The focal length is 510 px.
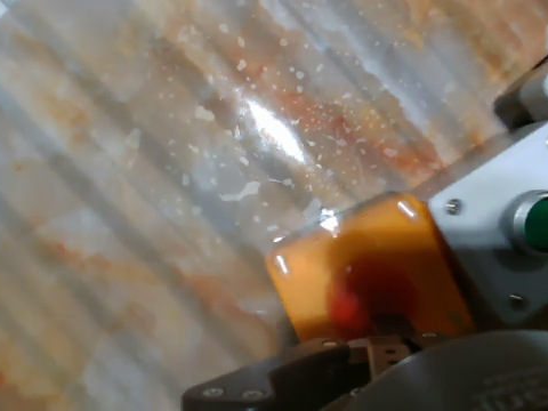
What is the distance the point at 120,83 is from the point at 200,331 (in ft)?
0.50

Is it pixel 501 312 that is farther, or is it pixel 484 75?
pixel 484 75

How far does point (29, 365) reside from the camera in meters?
0.32

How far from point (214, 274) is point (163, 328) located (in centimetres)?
4.4

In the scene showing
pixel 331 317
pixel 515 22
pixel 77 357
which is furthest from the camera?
pixel 77 357

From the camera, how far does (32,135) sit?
0.31 m

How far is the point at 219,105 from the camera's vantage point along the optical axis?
304 millimetres

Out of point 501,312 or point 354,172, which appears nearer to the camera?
point 501,312

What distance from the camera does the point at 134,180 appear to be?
1.015 ft

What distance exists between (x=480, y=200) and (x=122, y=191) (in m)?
0.20

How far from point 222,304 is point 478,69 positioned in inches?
8.04

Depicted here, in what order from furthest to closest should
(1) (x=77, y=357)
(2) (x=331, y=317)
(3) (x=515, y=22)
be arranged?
(1) (x=77, y=357) → (3) (x=515, y=22) → (2) (x=331, y=317)

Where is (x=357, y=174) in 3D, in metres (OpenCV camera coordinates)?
(0.049, -0.019, 0.302)

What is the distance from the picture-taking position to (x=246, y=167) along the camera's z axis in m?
0.30

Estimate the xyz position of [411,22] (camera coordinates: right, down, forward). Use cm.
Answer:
(7.9, -10.5, 29.5)

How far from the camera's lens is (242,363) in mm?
312

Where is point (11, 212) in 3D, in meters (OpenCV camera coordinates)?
(-0.154, 0.004, 0.315)

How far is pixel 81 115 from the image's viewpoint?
309 millimetres

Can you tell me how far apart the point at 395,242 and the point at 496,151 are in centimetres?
6.6

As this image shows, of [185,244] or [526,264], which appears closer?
[526,264]

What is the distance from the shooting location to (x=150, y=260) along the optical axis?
31.2 centimetres

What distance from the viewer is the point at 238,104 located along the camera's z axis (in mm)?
303

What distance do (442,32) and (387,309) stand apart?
16.8 cm
